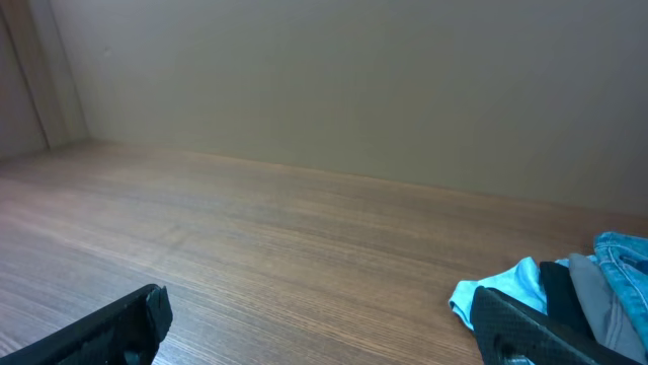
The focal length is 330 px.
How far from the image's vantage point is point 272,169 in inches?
27.27

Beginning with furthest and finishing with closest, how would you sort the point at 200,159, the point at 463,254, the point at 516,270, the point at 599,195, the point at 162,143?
1. the point at 162,143
2. the point at 200,159
3. the point at 599,195
4. the point at 463,254
5. the point at 516,270

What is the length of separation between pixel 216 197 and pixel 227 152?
0.684 feet

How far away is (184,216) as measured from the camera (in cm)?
52.4

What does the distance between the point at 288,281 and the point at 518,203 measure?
41.2cm

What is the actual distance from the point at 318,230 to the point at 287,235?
0.047 meters

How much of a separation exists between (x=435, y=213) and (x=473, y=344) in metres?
0.243

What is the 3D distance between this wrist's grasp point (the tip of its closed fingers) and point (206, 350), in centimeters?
26.0

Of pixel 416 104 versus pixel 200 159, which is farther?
pixel 200 159

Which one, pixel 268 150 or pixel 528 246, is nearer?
pixel 528 246

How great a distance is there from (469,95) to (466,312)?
343 mm

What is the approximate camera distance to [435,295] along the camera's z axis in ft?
1.177

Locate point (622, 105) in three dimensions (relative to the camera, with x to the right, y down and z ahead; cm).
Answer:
(41.6, -10.4, 45.0)

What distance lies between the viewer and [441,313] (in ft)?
1.099

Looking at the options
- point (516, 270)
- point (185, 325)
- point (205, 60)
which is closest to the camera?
point (185, 325)

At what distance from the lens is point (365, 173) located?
649 mm

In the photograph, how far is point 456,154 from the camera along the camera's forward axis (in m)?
0.565

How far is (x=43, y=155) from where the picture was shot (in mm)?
802

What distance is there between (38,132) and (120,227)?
56.2cm

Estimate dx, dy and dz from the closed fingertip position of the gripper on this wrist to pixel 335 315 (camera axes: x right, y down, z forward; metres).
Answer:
(0.015, 0.103, 0.241)

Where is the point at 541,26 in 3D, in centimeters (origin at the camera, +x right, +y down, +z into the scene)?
(30.4, -21.3, 44.8)

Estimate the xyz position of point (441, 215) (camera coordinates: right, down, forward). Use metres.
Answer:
(0.189, 0.053, 0.513)

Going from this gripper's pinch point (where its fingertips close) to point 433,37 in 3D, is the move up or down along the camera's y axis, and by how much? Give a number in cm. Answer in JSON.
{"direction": "up", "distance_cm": 25.7}

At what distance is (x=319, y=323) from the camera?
326mm

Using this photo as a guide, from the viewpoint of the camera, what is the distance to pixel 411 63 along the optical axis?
20.97 inches

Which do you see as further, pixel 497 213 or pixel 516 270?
pixel 497 213

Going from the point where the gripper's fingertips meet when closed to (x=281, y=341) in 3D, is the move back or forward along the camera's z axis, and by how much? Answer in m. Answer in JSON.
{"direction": "forward", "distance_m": 0.213}
